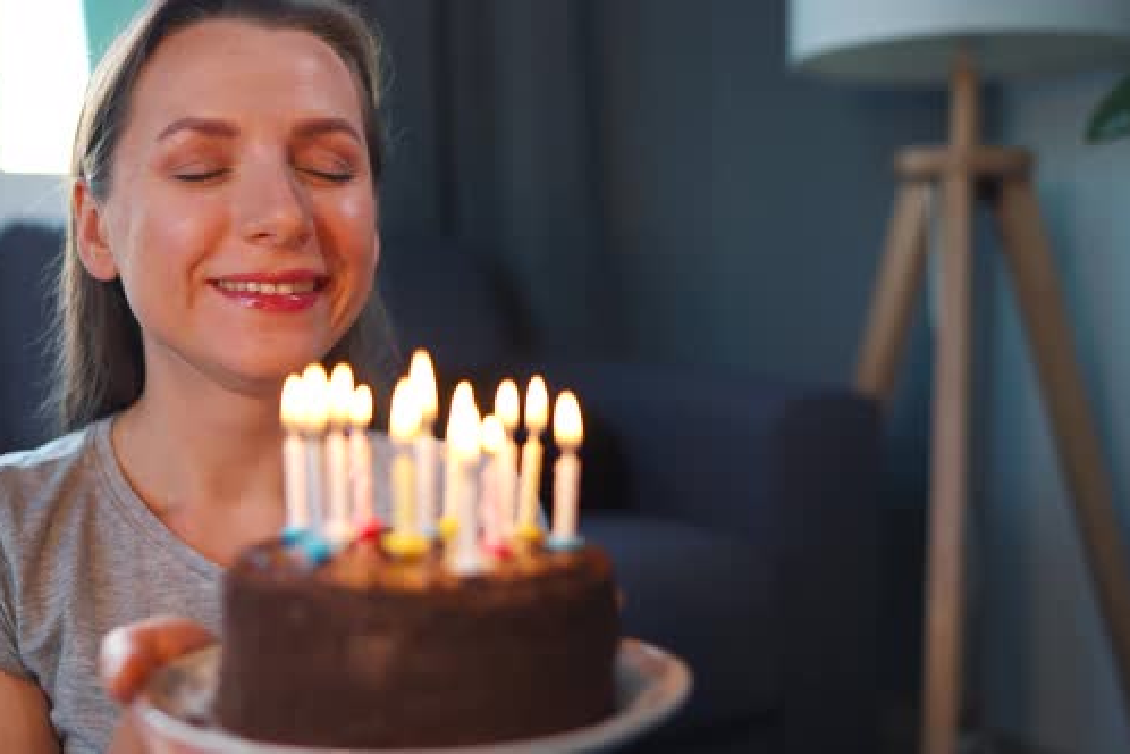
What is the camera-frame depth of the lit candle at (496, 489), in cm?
79.3
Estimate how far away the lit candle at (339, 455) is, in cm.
79.6
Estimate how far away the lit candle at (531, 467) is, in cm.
82.7
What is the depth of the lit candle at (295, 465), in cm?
80.2
